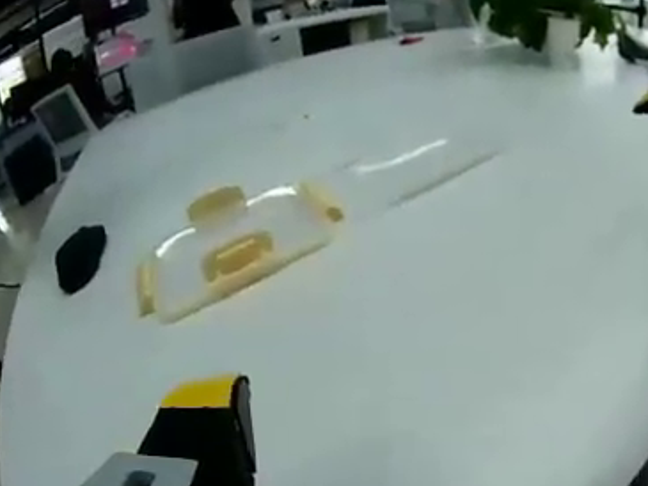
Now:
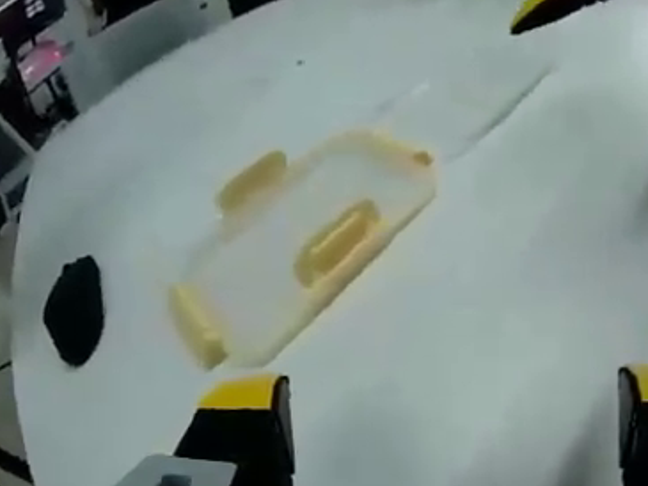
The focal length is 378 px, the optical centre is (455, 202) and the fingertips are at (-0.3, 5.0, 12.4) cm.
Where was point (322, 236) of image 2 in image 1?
[226, 248]
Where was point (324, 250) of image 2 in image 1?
[225, 258]
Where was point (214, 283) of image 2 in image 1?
[163, 263]
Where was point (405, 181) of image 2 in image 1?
[313, 227]
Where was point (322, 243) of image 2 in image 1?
[224, 253]
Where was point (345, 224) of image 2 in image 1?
[242, 245]
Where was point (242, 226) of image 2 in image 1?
[196, 232]
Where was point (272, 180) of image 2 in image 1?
[227, 205]
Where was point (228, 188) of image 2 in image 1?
[194, 205]
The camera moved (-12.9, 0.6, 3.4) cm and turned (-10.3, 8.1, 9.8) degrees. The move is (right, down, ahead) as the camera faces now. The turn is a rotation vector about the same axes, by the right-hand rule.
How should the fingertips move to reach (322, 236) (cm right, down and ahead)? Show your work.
In image 1: (226, 248)
Lens distortion: too large to triangulate
Estimated depth ≈ 18.2 cm
Right of the camera ≈ -6.7 cm
Down from the camera ≈ 1.7 cm
Offset = (right, down, depth) - fingertips = (-6.7, 1.7, 18.2) - (-0.3, 5.0, 12.4) = (-6.4, -3.3, 5.8) cm
Between the fingers? no
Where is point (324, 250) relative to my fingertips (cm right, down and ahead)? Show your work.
In image 1: (225, 258)
Lens distortion: too large to triangulate
Estimated depth ≈ 18.3 cm
Right of the camera ≈ -6.7 cm
Down from the camera ≈ 2.5 cm
Offset = (right, down, depth) - fingertips = (-6.7, 2.5, 18.3) - (-0.3, 5.0, 12.4) = (-6.4, -2.5, 5.9) cm
Between the fingers? no
